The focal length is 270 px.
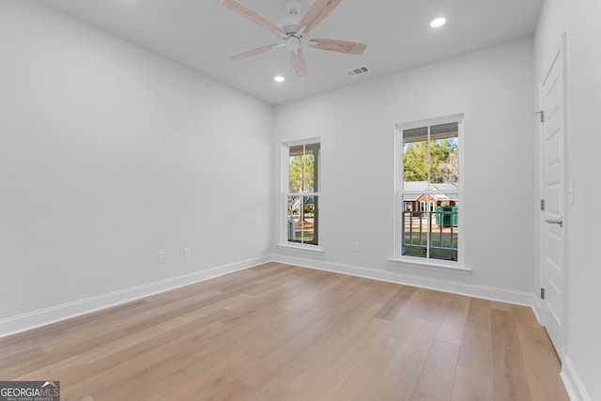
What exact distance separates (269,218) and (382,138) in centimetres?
243

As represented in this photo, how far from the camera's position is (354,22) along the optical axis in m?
2.69

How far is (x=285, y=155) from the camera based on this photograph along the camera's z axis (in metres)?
5.07

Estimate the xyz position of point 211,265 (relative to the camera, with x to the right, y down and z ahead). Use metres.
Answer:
(-1.30, 0.95, 3.95)

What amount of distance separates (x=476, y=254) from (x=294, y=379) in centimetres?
264

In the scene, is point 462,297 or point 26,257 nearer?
point 26,257

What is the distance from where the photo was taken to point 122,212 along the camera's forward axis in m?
3.00

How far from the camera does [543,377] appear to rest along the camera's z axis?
5.64 ft

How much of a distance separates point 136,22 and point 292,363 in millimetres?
3450

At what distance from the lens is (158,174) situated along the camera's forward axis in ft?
10.9

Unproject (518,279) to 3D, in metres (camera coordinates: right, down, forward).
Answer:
(2.38, 0.86, 2.95)

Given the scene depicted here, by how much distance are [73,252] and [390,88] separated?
4223 millimetres

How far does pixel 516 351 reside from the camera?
2012mm

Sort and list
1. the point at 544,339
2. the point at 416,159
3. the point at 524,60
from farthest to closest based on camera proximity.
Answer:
the point at 416,159 → the point at 524,60 → the point at 544,339

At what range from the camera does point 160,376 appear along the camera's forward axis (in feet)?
5.66

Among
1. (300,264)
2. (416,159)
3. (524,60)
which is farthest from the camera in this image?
(300,264)

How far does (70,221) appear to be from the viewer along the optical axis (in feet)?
8.57

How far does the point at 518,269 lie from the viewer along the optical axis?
2.95 metres

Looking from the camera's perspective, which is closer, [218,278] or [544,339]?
[544,339]

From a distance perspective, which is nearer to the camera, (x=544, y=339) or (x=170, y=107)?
(x=544, y=339)

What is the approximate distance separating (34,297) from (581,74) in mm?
4289

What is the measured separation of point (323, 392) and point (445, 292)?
2.41 m

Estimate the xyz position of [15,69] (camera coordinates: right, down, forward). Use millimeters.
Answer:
(-2441, -1126, 2312)
